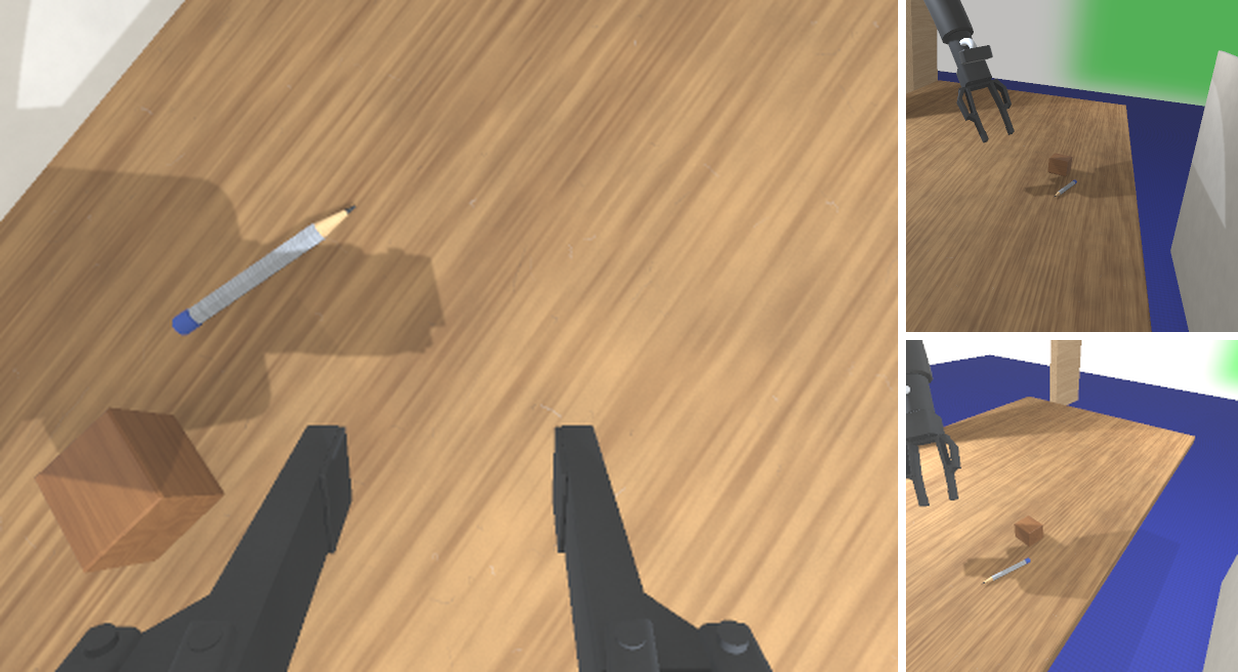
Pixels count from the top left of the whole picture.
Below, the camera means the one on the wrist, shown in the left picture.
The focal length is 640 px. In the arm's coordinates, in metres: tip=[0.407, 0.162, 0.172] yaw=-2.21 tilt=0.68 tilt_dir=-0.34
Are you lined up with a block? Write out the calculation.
Block: at (129, 489)
Where the gripper would land if it went straight down: (532, 466)
Offset right in the image: about -0.147 m
Offset up in the image: about -0.008 m
Image right, in the arm's axes = (cos(yaw), sin(yaw)) = (cos(-2.21), sin(-2.21)) = (-0.597, -0.803)
Image up, in the arm's axes = (-sin(yaw), cos(yaw)) = (0.803, -0.597)
Move = offset right * image right + offset up * image up = -0.147 * (-0.597, -0.803) + (-0.008) * (0.803, -0.597) = (0.081, 0.123) m
Goal = tip + move = (0.407, 0.162) + (0.081, 0.123) = (0.488, 0.285) m
Distance to move = sqrt(0.081^2 + 0.123^2) = 0.147 m
Lined up (within 0.02 m)? 0.147 >= 0.02, so no
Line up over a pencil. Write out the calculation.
Pencil: at (255, 273)
Where the gripper would land if it went straight down: (532, 466)
Offset right in the image: about -0.123 m
Offset up in the image: about 0.084 m
Image right, in the arm's axes = (cos(yaw), sin(yaw)) = (cos(-2.21), sin(-2.21)) = (-0.597, -0.803)
Image up, in the arm's axes = (-sin(yaw), cos(yaw)) = (0.803, -0.597)
Move = offset right * image right + offset up * image up = -0.123 * (-0.597, -0.803) + 0.084 * (0.803, -0.597) = (0.141, 0.049) m
Goal = tip + move = (0.407, 0.162) + (0.141, 0.049) = (0.548, 0.211) m
Distance to move = sqrt(0.141^2 + 0.049^2) = 0.149 m
Already lined up (within 0.02 m)? 0.149 >= 0.02, so no
